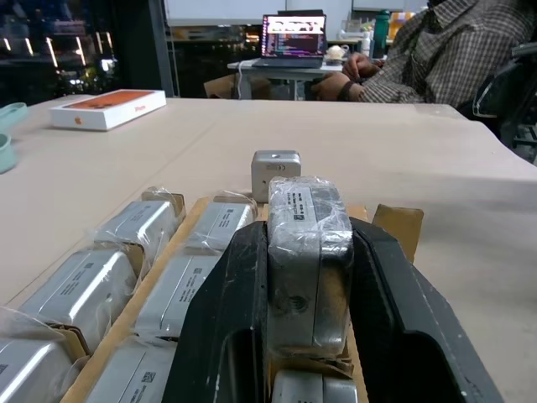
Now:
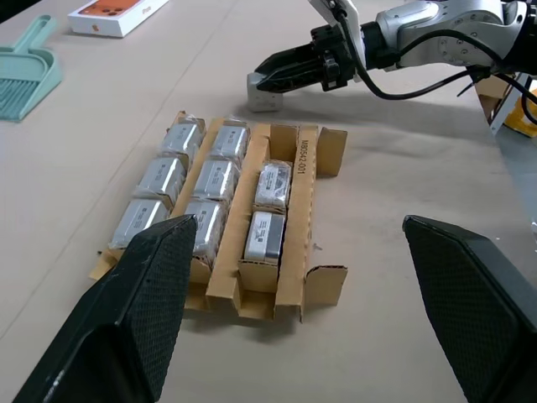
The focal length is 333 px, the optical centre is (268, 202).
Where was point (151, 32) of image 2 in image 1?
[141, 127]
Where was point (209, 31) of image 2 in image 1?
[206, 126]
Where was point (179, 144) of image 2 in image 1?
[132, 229]
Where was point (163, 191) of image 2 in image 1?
[69, 317]
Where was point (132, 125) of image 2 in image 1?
[82, 215]
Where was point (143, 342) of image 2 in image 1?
on the gripper
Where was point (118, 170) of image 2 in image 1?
[31, 280]
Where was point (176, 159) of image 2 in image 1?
[119, 253]
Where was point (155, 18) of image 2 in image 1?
[149, 116]
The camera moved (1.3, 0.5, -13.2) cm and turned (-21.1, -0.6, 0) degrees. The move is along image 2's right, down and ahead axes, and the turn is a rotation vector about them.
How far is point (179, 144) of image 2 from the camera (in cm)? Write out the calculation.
In image 1: (132, 229)
Lens distortion: small
Without the rotation = (132, 229) rotated by (21.1, 0.6, 0) degrees = (131, 104)
Disparity in x = 131 - 179 = -48 px
Pixels from centre = 131 - 268 = -137 px
Depth = (focal length * move right - pixels from centre * move ahead) / disparity = (333 * 1.3 - (-137) * (-13.2)) / (-48) = (432.9 - 1808.4) / (-48) = -1375.5 / (-48) = 28.7 cm
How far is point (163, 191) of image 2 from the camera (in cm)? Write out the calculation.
In image 1: (69, 317)
Lens distortion: small
Without the rotation = (69, 317) rotated by (21.1, 0.6, 0) degrees = (84, 190)
Disparity in x = 84 - 163 = -79 px
Pixels from centre = 84 - 268 = -184 px
Depth = (focal length * move right - pixels from centre * move ahead) / disparity = (333 * 1.3 - (-184) * (-13.2)) / (-79) = (432.9 - 2428.8) / (-79) = -1995.9 / (-79) = 25.3 cm
